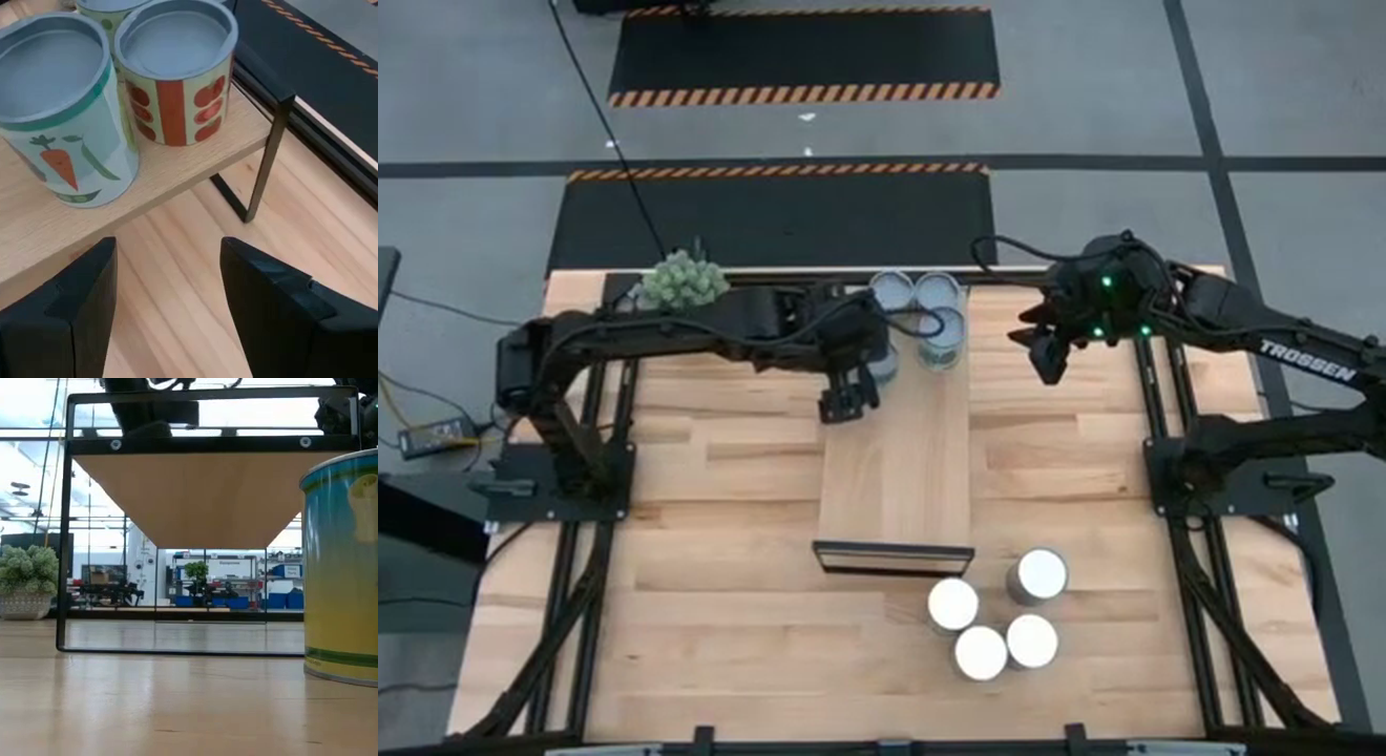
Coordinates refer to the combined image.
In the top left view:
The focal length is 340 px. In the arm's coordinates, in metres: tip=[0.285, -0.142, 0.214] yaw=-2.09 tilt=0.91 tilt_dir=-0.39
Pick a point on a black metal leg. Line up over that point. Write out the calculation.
Black metal leg: pixel (267, 161)
Going straight down, the gripper lands at: (196, 342)
Offset right in the image ≈ 0.061 m
Offset up in the image ≈ 0.101 m
Image right, in the arm's axes = (cos(yaw), sin(yaw)) = (cos(-2.09), sin(-2.09)) = (-0.496, -0.868)
Image up, in the arm's axes = (-sin(yaw), cos(yaw)) = (0.868, -0.496)
Move = offset right × image right + offset up × image up = 0.061 × (-0.496, -0.868) + 0.101 × (0.868, -0.496) = (0.057, -0.103) m
Target = tip + move = (0.285, -0.142) + (0.057, -0.103) = (0.342, -0.245) m
Distance to move = √(0.057² + (-0.103)²) = 0.118 m
Lined up before the move (within 0.02 m)? 0.118 ≥ 0.02, so no
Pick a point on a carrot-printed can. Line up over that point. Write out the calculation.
Carrot-printed can: pixel (55, 110)
Going straight down, the gripper lands at: (196, 342)
Offset right in the image ≈ -0.043 m
Offset up in the image ≈ 0.055 m
Image right, in the arm's axes = (cos(yaw), sin(yaw)) = (cos(-2.09), sin(-2.09)) = (-0.496, -0.868)
Image up, in the arm's axes = (-sin(yaw), cos(yaw)) = (0.868, -0.496)
Move = offset right × image right + offset up × image up = -0.043 × (-0.496, -0.868) + 0.055 × (0.868, -0.496) = (0.069, 0.010) m
Target = tip + move = (0.285, -0.142) + (0.069, 0.010) = (0.354, -0.132) m
Distance to move = √(0.069² + 0.010²) = 0.070 m
Lined up before the move (within 0.02 m)? 0.070 ≥ 0.02, so no
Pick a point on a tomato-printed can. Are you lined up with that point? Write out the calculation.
Tomato-printed can: pixel (178, 68)
Going straight down, the gripper lands at: (196, 342)
Offset right in the image ≈ 0.005 m (measured in the arm's xy plane; from this camera angle, the point appears left of the landing spot)
Offset up in the image ≈ 0.108 m
Image right, in the arm's axes = (cos(yaw), sin(yaw)) = (cos(-2.09), sin(-2.09)) = (-0.496, -0.868)
Image up, in the arm's axes = (-sin(yaw), cos(yaw)) = (0.868, -0.496)
Move = offset right × image right + offset up × image up = 0.005 × (-0.496, -0.868) + 0.108 × (0.868, -0.496) = (0.091, -0.058) m
Target = tip + move = (0.285, -0.142) + (0.091, -0.058) = (0.376, -0.200) m
Distance to move = √(0.091² + (-0.058)²) = 0.108 m
Lined up (within 0.02 m)? 0.108 ≥ 0.02, so no
